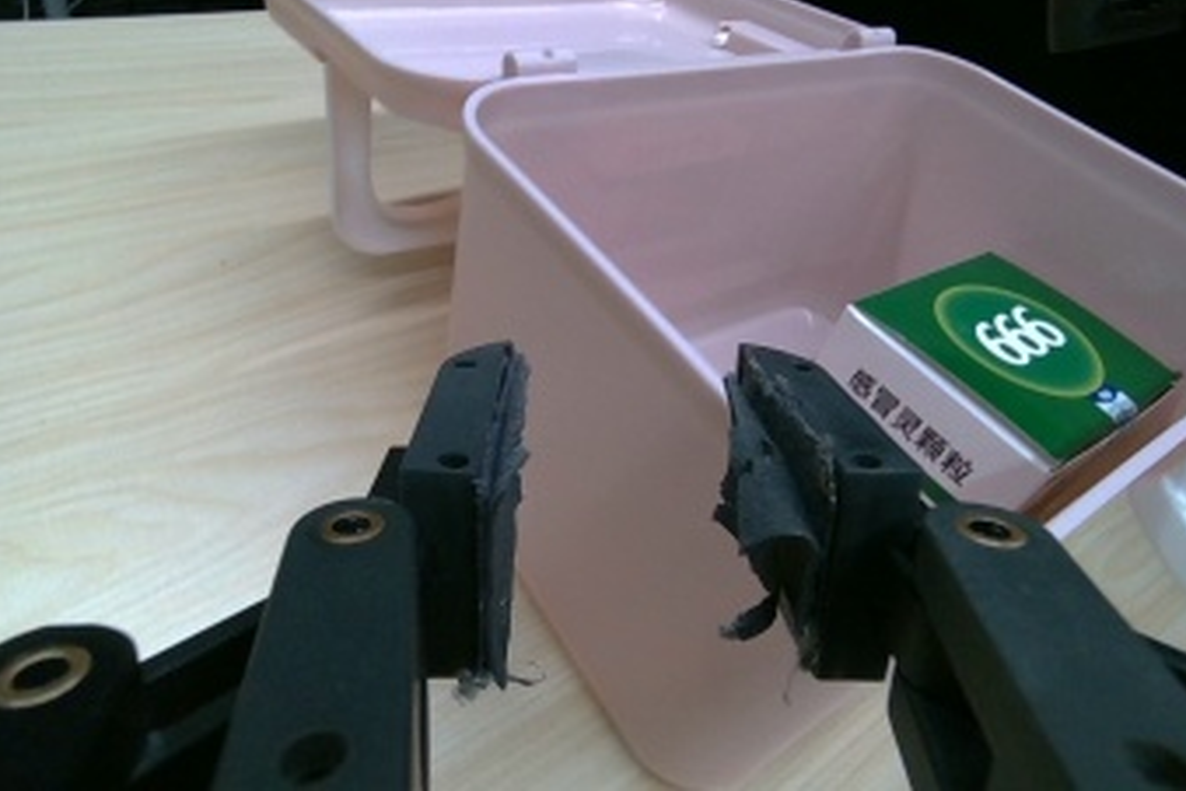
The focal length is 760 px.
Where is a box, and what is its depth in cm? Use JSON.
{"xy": [998, 379], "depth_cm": 22.6}
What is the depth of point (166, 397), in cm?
26.2
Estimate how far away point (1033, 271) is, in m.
0.283
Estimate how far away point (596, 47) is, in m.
0.340
